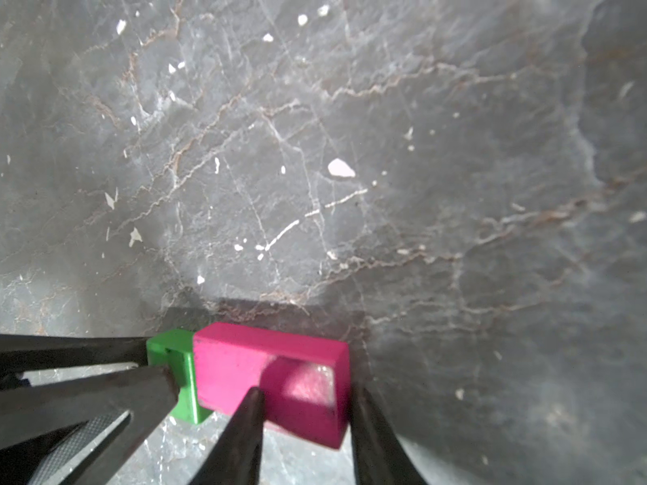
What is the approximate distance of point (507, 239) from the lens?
0.246 ft

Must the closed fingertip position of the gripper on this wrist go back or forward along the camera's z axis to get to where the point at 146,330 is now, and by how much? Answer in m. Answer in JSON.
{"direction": "forward", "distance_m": 0.042}

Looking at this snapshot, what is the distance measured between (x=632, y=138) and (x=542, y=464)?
8.1 cm

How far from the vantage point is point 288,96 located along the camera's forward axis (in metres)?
0.093

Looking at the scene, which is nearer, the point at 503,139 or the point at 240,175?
the point at 503,139

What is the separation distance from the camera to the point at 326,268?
95 millimetres

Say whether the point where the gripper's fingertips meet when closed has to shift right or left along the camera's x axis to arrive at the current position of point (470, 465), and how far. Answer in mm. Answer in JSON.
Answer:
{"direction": "right", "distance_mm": 49}

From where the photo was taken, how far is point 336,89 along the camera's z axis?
0.087m

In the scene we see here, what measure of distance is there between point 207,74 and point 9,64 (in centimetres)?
16.3

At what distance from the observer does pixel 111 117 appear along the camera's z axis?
12.8 centimetres

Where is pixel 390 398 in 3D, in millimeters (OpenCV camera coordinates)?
(22, 49, 93)

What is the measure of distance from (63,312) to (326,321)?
0.606 ft

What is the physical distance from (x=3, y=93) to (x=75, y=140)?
84 mm

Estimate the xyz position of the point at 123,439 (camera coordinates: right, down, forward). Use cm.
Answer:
(-6.8, 6.3, 8.9)

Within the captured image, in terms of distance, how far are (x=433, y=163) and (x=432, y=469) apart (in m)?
0.091

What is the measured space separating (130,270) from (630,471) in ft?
0.633

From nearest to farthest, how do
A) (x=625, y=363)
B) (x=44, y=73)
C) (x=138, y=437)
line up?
(x=625, y=363), (x=138, y=437), (x=44, y=73)

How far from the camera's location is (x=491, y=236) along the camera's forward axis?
7.6 centimetres

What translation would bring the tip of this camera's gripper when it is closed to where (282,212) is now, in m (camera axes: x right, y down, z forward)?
(-0.011, -0.061, 0.004)

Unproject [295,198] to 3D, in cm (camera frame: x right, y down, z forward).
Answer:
(-1.0, -1.5, 9.7)

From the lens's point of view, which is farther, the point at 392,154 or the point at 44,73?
the point at 44,73

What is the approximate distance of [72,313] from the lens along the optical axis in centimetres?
16.4

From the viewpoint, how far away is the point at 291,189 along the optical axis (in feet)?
0.318

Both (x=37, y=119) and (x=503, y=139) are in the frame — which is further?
(x=37, y=119)

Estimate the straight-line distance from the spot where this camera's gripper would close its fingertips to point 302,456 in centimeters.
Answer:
3.3

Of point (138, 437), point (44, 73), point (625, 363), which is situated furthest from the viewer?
point (44, 73)

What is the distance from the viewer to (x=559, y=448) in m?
0.077
